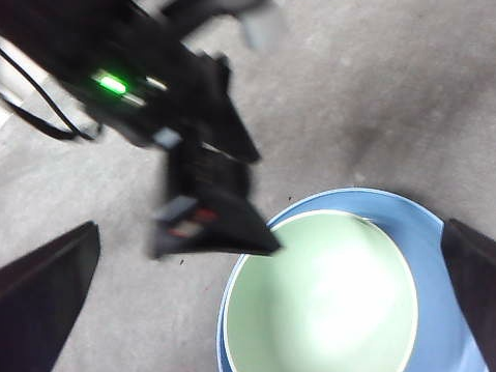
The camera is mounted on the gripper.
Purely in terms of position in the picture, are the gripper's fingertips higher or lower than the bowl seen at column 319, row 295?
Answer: higher
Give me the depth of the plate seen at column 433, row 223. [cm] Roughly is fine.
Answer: 34
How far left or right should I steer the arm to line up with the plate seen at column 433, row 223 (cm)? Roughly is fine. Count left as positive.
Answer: -12
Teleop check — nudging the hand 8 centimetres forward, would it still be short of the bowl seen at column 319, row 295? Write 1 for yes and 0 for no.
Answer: 1
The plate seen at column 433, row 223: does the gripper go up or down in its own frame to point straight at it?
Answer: down
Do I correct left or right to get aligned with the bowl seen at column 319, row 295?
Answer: right
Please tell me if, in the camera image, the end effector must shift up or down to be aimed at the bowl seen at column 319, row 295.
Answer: down
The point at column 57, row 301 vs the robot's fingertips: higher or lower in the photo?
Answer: lower
